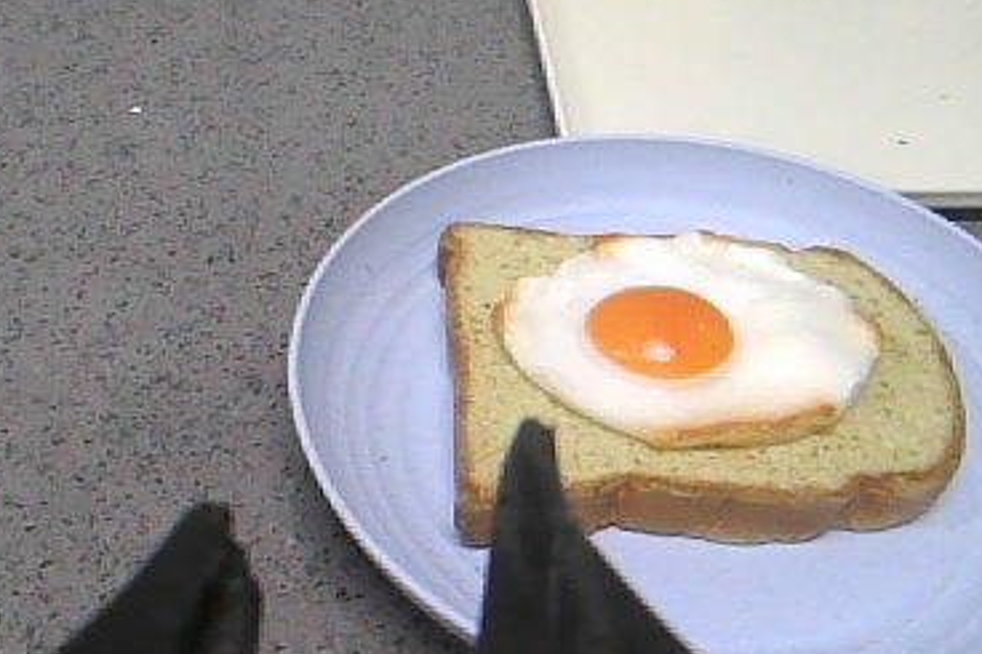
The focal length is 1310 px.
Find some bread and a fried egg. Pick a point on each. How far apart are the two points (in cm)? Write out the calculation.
Bread: pixel (879, 468), depth: about 34.4 cm
Fried egg: pixel (684, 337), depth: about 36.1 cm
Difference across the image: about 5.8 cm
Depth difference = 36.1 - 34.4 = 1.7 cm
Straight-line distance = sqrt(difference across the image^2 + depth difference^2) = sqrt(5.8^2 + 1.7^2) = 6.0 cm
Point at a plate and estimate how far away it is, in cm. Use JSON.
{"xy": [849, 631], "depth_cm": 32.9}
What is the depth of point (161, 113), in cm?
50.9
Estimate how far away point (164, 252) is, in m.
0.444
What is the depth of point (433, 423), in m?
0.377
